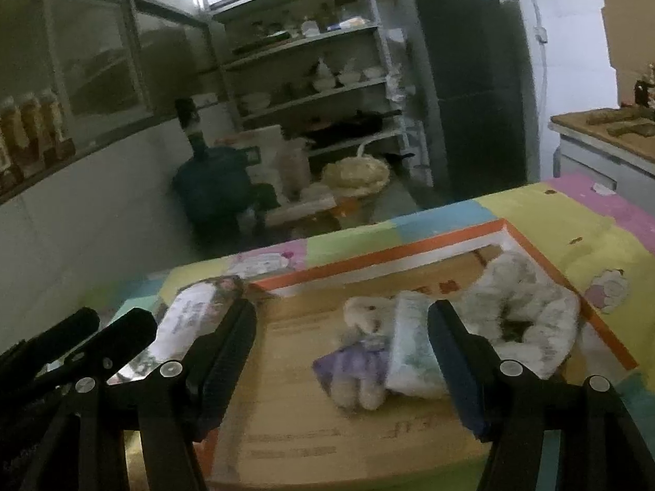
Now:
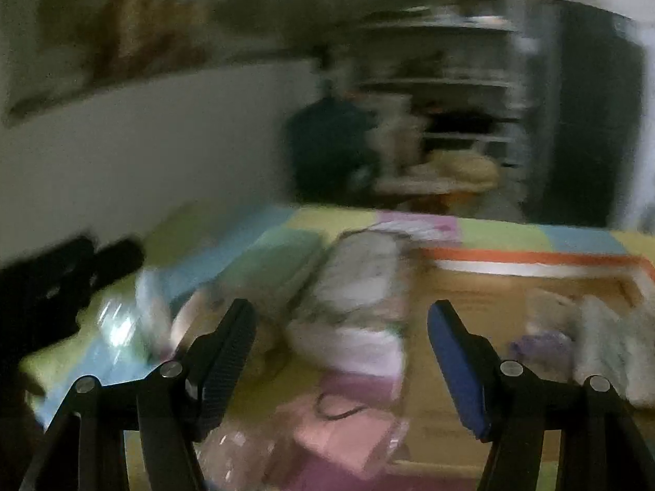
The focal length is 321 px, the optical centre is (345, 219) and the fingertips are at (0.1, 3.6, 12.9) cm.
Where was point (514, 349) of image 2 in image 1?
[316, 367]
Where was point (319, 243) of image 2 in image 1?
[163, 304]
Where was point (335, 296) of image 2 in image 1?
[157, 352]
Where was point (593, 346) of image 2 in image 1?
[401, 350]
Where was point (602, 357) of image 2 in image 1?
[414, 359]
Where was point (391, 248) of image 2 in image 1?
[211, 293]
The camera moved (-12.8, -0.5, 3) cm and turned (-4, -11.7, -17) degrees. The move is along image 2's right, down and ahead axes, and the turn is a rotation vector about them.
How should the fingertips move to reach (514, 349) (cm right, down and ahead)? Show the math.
Match in image 1: (316, 367)
Lens distortion: too large to triangulate
Depth ≈ 20.0 cm
Right of the camera ≈ 12.6 cm
Down from the camera ≈ 9.6 cm
From the fingertips = (right, down, depth) − fingertips = (12.6, 9.6, 20.0) − (0.1, 3.6, 12.9) = (12.5, 6.0, 7.1) cm
Between the fingers? no
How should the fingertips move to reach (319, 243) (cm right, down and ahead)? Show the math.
Match in image 1: (163, 304)
Lens distortion: too large to triangulate
Depth ≈ 29.3 cm
Right of the camera = (x − centre x) × depth ÷ focal length = (319 − 345) × 29.3 ÷ 321 = -2.4 cm
Down from the camera = (y − centre y) × depth ÷ focal length = (243 − 219) × 29.3 ÷ 321 = 2.2 cm
From the fingertips = (right, down, depth) − fingertips = (-2.4, 2.2, 29.3) − (0.1, 3.6, 12.9) = (-2.5, -1.4, 16.4) cm
Between the fingers? no
